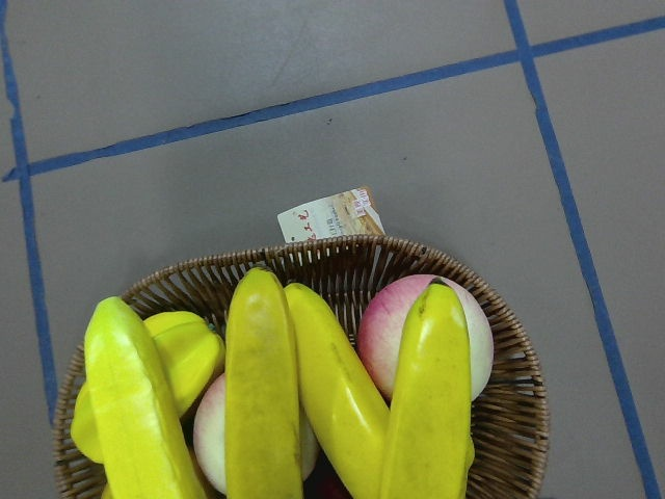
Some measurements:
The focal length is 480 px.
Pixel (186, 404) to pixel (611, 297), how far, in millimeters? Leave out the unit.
301
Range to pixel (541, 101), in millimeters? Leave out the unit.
367
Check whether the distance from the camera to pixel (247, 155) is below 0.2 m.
No
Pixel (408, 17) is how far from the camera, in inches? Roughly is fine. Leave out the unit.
15
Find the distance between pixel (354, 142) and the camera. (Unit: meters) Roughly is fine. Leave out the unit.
0.37
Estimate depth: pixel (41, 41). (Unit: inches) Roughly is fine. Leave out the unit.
15
